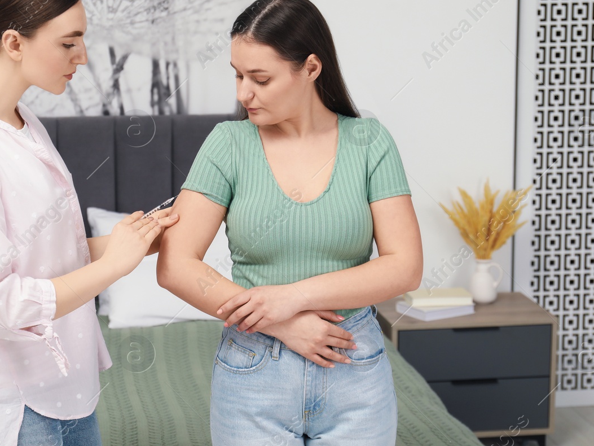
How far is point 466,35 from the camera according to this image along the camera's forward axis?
3.54m

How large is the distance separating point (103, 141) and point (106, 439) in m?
1.51

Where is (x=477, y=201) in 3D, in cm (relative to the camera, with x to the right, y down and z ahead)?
(79, -9, 362)

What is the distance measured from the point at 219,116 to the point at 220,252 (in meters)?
0.61

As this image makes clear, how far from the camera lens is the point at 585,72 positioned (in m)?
3.60

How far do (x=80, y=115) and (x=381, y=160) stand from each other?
2.25 metres

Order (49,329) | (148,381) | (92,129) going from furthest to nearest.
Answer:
(92,129), (148,381), (49,329)

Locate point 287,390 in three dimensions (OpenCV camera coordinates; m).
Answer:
(-0.01, 0.27, 1.33)

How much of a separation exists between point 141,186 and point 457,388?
151 cm

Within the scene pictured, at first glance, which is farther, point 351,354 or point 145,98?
point 145,98

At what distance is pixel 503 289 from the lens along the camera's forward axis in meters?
3.71

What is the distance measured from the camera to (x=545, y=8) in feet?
11.6

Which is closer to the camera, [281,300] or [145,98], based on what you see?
[281,300]

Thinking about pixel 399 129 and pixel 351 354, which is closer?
pixel 351 354

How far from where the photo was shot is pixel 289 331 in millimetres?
1337

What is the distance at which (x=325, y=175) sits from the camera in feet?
4.63

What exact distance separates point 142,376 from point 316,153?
140 cm

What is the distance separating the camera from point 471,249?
365cm

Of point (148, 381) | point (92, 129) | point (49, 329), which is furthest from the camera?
point (92, 129)

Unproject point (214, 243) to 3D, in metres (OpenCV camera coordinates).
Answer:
(-0.32, 0.08, 3.18)

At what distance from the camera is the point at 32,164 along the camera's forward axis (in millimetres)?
1272

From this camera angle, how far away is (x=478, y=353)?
3220 mm

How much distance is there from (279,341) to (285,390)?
0.27 feet
